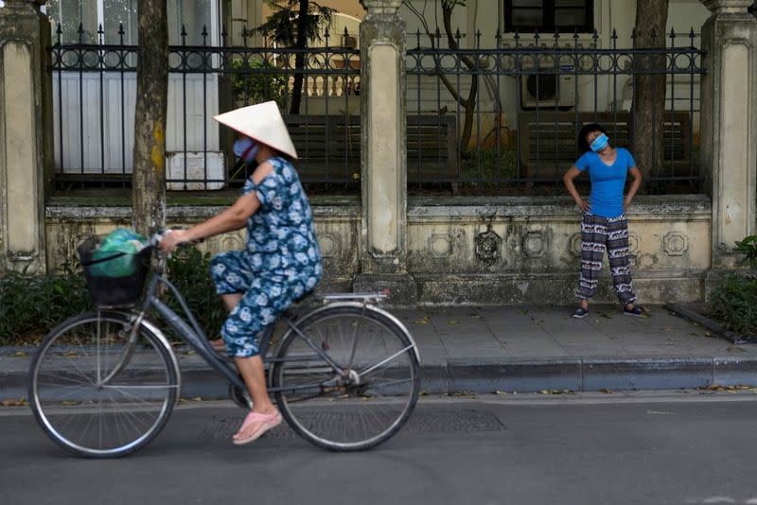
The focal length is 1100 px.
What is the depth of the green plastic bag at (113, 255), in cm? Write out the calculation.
Endpoints: (89, 271), (145, 238)
True size: about 33.5 cm
Apparent size = sqrt((145 - 89)^2 + (271 - 238)^2) = 65 px
Depth = focal length * true size / apparent size = 1100 * 33.5 / 65 = 566.9 cm
